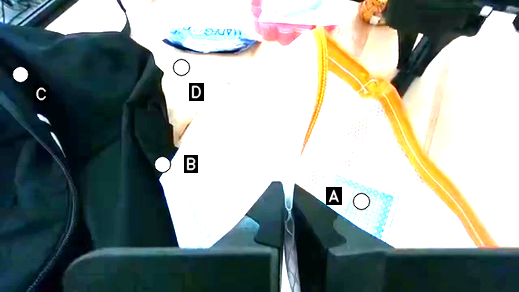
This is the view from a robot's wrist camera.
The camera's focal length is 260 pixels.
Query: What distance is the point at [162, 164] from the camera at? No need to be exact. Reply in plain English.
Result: About 223 millimetres from the camera.
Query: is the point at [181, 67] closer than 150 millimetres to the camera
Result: no
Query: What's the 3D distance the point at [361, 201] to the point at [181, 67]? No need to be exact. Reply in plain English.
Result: I'd say 278 millimetres.
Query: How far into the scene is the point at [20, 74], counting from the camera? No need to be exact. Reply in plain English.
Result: About 243 millimetres.
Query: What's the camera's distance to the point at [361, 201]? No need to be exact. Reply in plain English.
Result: It's about 237 millimetres away.
